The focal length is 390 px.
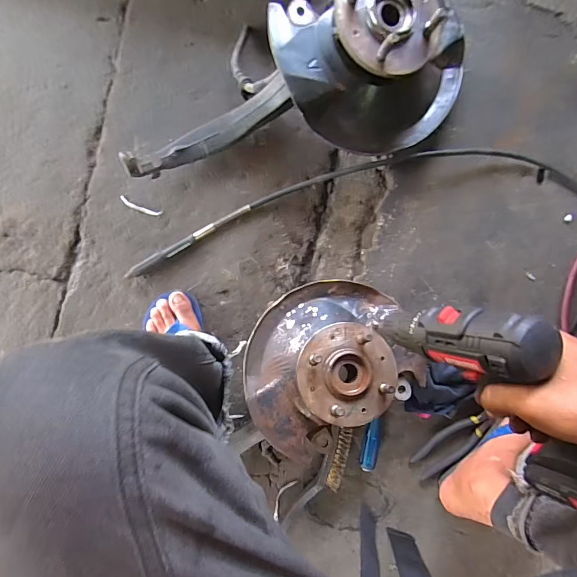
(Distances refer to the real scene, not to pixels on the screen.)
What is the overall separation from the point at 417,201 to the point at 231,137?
297mm

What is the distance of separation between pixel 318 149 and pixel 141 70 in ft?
1.006

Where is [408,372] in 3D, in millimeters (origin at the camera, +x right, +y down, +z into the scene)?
(178, 131, 569)

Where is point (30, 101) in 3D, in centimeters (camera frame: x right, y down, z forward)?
(-41.5, -29.3, 65.5)

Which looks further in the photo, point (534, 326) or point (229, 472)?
point (534, 326)

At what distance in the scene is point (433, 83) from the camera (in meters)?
0.593

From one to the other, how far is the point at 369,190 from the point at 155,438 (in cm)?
53.8

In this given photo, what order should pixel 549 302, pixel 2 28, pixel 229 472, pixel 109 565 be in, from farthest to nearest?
pixel 2 28, pixel 549 302, pixel 229 472, pixel 109 565

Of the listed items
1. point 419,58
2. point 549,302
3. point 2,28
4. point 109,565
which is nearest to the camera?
point 109,565

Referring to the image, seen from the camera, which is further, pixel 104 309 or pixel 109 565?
pixel 104 309

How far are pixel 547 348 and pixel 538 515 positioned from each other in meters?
0.290

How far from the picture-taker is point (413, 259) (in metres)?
0.619

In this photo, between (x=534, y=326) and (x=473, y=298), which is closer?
(x=534, y=326)

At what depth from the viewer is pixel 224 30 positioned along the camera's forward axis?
630 millimetres

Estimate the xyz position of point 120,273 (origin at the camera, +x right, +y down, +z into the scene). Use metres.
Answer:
(-0.284, -0.019, 0.653)

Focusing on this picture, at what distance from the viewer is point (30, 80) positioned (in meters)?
0.655

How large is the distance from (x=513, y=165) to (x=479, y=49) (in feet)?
0.571

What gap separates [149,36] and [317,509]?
32.19 inches

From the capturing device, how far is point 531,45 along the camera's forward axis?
604 mm

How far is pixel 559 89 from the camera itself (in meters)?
0.610

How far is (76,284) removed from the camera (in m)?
0.658

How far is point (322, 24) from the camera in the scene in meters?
0.525

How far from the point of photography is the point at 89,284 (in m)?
0.657
